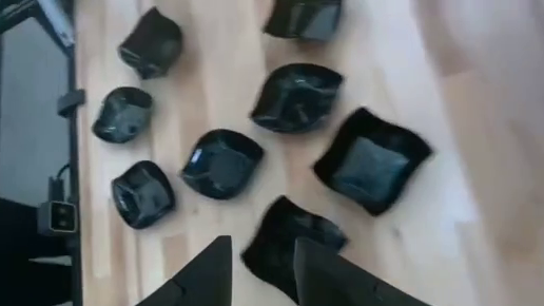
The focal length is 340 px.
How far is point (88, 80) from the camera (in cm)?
56.6
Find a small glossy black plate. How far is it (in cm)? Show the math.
Pixel: (142, 193)
Opposite edges: (119, 211), (165, 178)
Size in the image = sqrt((165 - 119)^2 + (211 - 178)^2) = 57 px
Actual size ≈ 7.7 cm
Depth = focal length * actual size / size in the image = 340 * 7.7 / 57 = 45.9 cm
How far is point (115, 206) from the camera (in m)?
0.457
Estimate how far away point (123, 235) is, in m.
0.470
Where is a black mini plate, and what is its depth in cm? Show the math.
Pixel: (376, 153)
Opposite edges: (347, 197), (396, 125)
Size in the image = sqrt((396 - 347)^2 + (197 - 125)^2) = 87 px
Actual size ≈ 8.6 cm
Depth = focal length * actual size / size in the image = 340 * 8.6 / 87 = 33.6 cm
